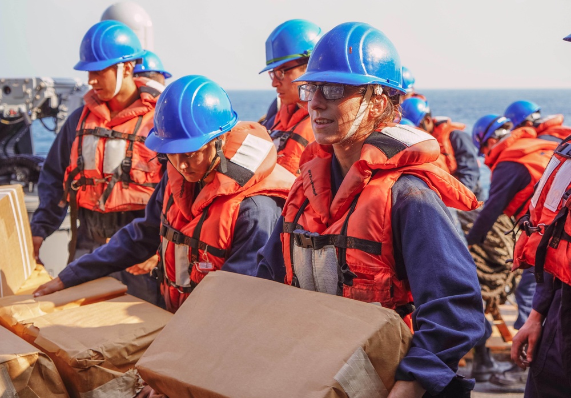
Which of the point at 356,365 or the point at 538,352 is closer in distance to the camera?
the point at 356,365

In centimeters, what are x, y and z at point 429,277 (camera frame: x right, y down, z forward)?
(42, 23, 178)

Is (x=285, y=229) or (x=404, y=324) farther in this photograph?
(x=285, y=229)

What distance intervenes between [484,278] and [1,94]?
523 centimetres

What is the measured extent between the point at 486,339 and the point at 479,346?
0.27 metres

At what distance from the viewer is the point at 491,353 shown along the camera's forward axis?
5832mm

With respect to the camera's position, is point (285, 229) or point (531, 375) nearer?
point (285, 229)

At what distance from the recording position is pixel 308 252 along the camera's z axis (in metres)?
2.07

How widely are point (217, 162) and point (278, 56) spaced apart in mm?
1764

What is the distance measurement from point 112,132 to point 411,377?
317 centimetres

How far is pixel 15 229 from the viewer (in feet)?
11.2

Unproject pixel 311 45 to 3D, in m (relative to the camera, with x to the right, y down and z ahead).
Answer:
(0.18, -1.09, 4.35)

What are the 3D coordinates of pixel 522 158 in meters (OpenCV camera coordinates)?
(1.90, -0.32, 4.92)

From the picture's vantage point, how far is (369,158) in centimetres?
196

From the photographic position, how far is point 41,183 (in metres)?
4.54

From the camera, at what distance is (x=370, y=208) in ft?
6.30

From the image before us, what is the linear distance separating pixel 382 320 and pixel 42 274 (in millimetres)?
2521

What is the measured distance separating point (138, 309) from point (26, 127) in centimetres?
481

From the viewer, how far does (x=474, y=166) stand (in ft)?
24.3

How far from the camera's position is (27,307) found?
9.02 ft

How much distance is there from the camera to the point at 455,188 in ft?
6.55

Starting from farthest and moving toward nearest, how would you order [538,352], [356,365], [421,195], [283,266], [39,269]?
[39,269] > [538,352] > [283,266] > [421,195] > [356,365]

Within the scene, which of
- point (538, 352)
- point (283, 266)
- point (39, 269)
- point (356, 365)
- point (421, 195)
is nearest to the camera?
point (356, 365)
